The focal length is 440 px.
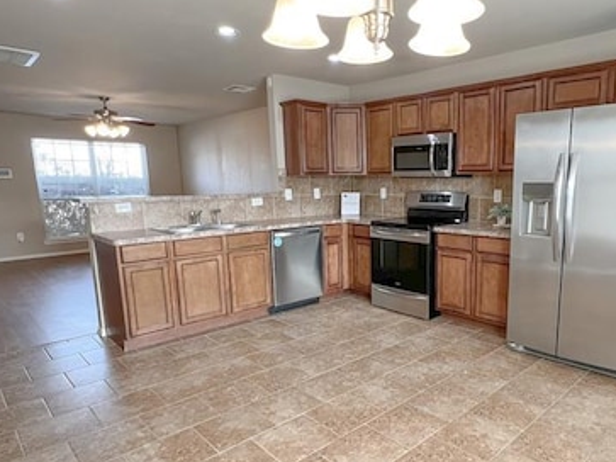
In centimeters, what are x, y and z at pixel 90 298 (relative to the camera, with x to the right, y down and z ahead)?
(-246, 81, 565)

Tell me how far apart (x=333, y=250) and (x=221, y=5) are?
101 inches

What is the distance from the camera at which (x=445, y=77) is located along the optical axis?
454 centimetres

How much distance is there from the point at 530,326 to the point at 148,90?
5.42 meters

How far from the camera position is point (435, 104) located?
423 cm

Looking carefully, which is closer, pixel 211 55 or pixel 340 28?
pixel 340 28

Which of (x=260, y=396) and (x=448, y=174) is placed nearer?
(x=260, y=396)

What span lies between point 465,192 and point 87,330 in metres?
3.83

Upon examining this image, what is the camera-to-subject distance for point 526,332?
3.07 meters

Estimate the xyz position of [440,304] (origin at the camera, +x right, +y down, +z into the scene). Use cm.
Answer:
(127, 70, 397)

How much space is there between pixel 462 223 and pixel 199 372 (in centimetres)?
265

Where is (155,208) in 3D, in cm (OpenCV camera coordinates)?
(-138, -20, 449)

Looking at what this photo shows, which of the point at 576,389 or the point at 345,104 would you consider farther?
the point at 345,104

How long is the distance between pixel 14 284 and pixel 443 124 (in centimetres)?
584

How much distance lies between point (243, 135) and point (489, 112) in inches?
198

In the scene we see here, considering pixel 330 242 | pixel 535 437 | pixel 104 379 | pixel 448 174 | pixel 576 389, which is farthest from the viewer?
pixel 330 242

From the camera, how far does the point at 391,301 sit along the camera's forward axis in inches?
171

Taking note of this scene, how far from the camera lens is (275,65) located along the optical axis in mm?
4748

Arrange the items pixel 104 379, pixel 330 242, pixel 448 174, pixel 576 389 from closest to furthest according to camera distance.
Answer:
1. pixel 576 389
2. pixel 104 379
3. pixel 448 174
4. pixel 330 242

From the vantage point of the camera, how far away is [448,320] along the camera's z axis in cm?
397

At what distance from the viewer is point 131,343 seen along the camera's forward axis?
376 cm

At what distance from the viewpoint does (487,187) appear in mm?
4134

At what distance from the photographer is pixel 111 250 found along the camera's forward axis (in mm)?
3767
